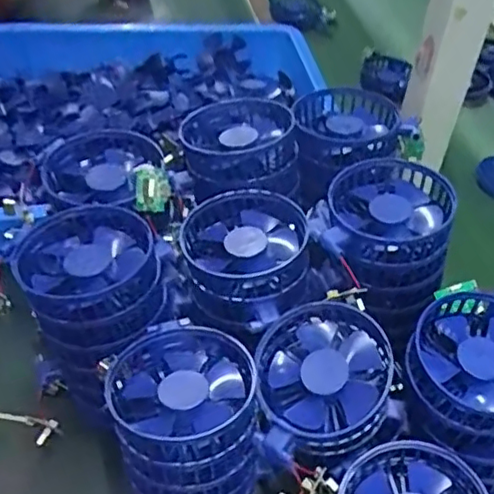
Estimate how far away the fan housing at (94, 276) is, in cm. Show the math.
Opposite edges: (10, 270), (160, 270)
True span ≈ 10.7 cm
Span in the image = 160 - 10 = 150 px
Focal length ≈ 610 px
Depth = focal length · true span / span in the image = 610 · 10.7 / 150 = 43.5 cm
